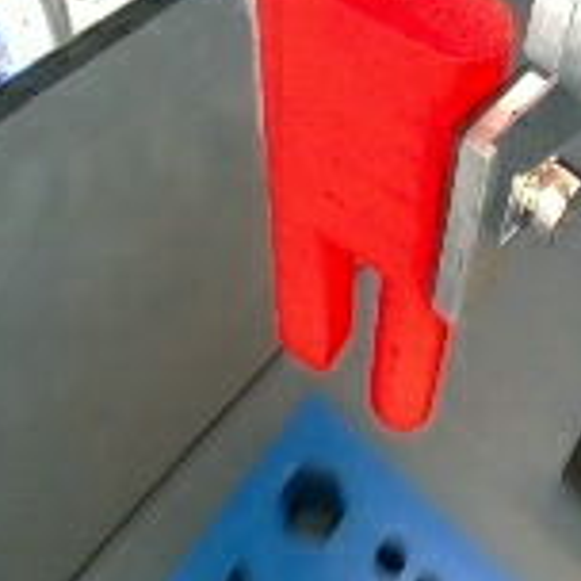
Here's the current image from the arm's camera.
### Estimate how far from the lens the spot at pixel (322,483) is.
39 cm.

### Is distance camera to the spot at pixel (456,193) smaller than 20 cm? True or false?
True.

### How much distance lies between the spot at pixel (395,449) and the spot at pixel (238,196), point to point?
Roughly 19 cm.

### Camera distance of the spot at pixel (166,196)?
44 cm from the camera.

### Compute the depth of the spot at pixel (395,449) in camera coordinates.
It's about 44 cm away.

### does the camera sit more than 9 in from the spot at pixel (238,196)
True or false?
True.

